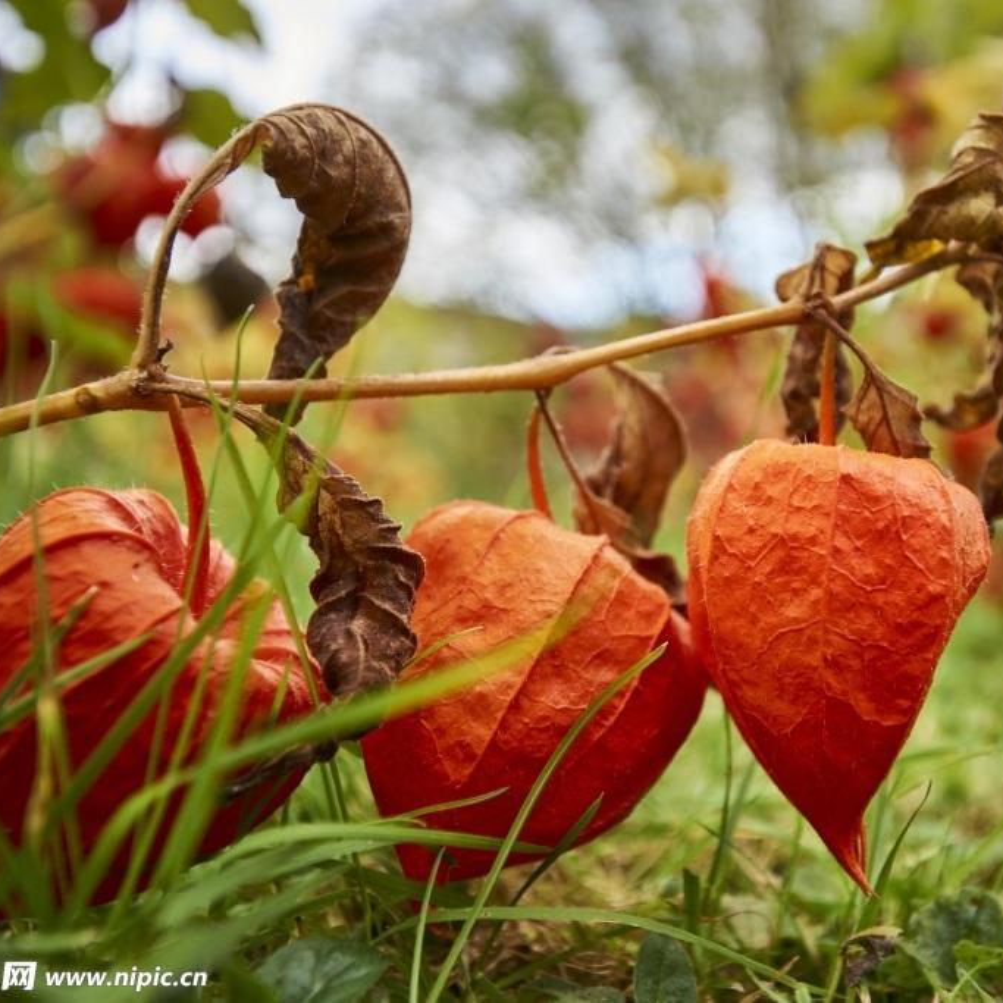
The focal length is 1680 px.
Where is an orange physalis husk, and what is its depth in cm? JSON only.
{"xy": [827, 611], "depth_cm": 20.9}
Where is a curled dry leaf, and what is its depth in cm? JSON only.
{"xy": [341, 582], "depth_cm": 20.8}
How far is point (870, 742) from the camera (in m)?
0.21
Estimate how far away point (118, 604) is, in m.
0.19
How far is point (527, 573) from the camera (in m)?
0.22
